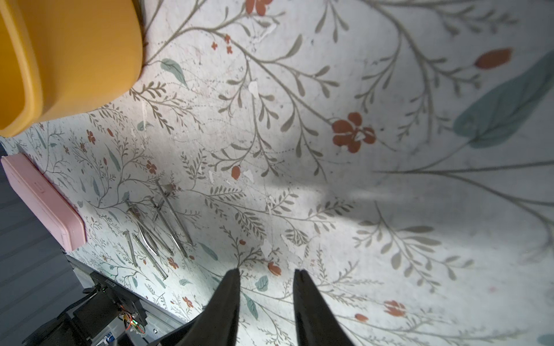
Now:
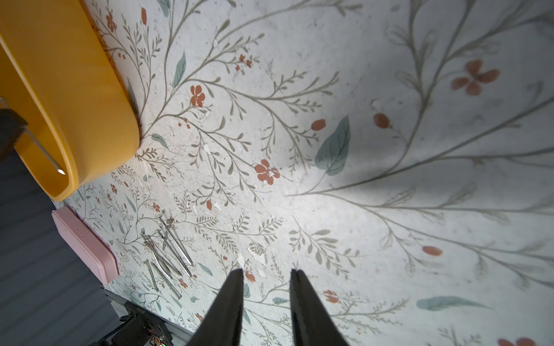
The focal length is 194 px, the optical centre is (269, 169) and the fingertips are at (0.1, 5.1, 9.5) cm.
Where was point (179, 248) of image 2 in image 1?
[176, 223]
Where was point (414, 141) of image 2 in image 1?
out of view
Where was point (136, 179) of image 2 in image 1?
[127, 126]
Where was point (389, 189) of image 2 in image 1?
out of view
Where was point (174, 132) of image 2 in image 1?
[201, 58]
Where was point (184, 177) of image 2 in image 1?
[203, 129]
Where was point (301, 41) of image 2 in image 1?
out of view
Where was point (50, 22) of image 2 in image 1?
out of view
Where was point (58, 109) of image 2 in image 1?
out of view
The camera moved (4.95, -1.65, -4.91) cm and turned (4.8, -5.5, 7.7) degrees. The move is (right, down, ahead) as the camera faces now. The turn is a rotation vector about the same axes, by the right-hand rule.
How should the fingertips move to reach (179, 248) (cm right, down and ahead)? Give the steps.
Same point in image 1: (176, 223)
Lens distortion: small
With the camera's turn undone = (176, 223) rotated by (-4.8, 5.5, -7.7) degrees = (205, 249)
Disparity in x = 205 - 179 = 26 px
Pixels from centre = 205 - 269 = -64 px
Depth = (focal length * move right - pixels from centre * move ahead) / disparity = (194 * 4.95 - (-64) * (-4.91)) / 26 = (960.3 - 314.24) / 26 = 646.06 / 26 = 24.8 cm
Right of the camera ~ -11.4 cm
Down from the camera ~ 9.5 cm
Offset = (right, down, depth) - fingertips = (-11.4, 9.5, 24.8) - (0.1, 5.1, 9.5) = (-11.5, 4.4, 15.3) cm
Is that point where the fingertips would close? no
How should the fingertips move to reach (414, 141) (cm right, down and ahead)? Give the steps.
Same point in image 1: out of view, so can't triangulate
Depth by eye ~ 9.1 cm
Right of the camera = (x - centre x) * depth / focal length = (414 - 269) * 9.1 / 194 = 6.8 cm
Down from the camera = (y - centre y) * depth / focal length = (141 - 169) * 9.1 / 194 = -1.3 cm
Offset = (right, down, depth) - fingertips = (6.8, -1.3, 9.1) - (0.1, 5.1, 9.5) = (6.7, -6.4, -0.4) cm
Is that point where the fingertips would close? no
